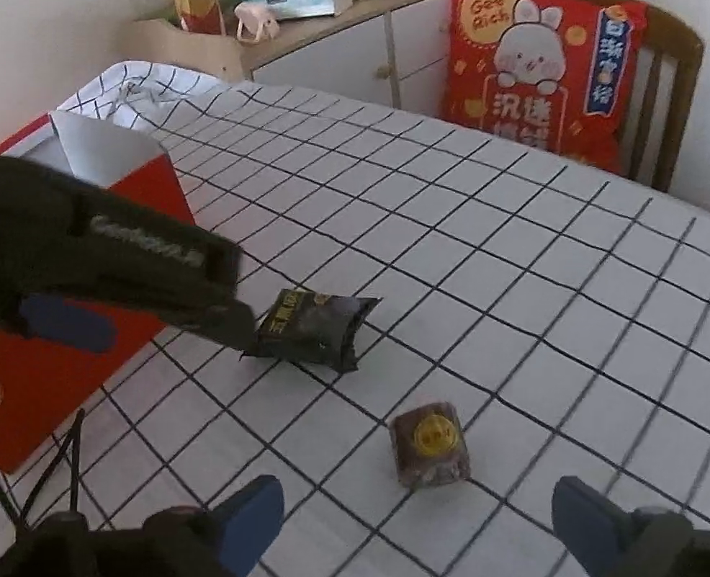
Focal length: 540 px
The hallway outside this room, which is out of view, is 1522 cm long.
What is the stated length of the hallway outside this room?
1522 cm
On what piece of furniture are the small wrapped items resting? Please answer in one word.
Table
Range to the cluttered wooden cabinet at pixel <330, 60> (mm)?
About 770 mm
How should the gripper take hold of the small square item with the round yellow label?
Gently, by its opposite sides
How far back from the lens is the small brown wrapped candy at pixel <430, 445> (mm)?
About 224 mm
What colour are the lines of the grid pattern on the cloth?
Black
